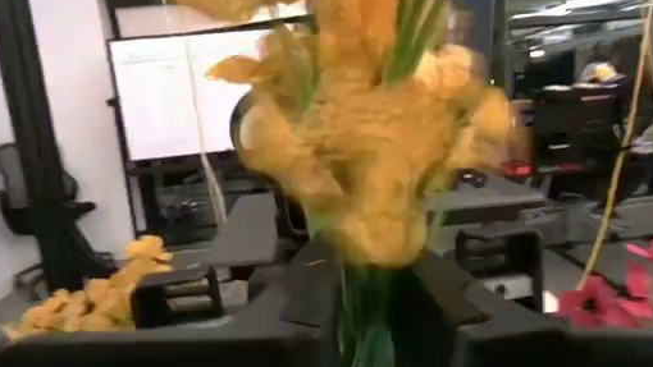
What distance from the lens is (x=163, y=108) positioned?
121.61 inches

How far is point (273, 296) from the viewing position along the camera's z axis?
0.224ft

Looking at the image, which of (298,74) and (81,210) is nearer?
(298,74)

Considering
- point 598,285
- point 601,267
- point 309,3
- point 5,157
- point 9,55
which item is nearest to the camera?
point 309,3

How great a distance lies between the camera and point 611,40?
331.4 cm

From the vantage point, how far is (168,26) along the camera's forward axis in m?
3.36

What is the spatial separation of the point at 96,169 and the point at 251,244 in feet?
9.10

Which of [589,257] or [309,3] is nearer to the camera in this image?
[309,3]

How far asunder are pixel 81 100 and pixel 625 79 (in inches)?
139.94

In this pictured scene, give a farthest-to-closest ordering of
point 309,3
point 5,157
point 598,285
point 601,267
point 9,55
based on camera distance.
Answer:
point 5,157 → point 601,267 → point 9,55 → point 598,285 → point 309,3

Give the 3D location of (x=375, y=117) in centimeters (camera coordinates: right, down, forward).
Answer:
(1.1, -1.4, 9.0)

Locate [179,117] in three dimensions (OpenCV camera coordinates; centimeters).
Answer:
(-110.3, -50.2, 311.1)

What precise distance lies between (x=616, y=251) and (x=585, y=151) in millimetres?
1155

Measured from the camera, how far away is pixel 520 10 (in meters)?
3.28

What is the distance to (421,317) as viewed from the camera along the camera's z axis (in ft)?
0.24

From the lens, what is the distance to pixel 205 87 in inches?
122.13

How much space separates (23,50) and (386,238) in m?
0.58

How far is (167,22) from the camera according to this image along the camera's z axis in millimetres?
3353

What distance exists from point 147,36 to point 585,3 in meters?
3.42

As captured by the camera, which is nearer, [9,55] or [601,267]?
[9,55]

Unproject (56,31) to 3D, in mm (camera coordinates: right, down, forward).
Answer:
(-2001, -1131, 3031)

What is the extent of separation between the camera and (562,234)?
3.17m

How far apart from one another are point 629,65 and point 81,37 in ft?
14.30
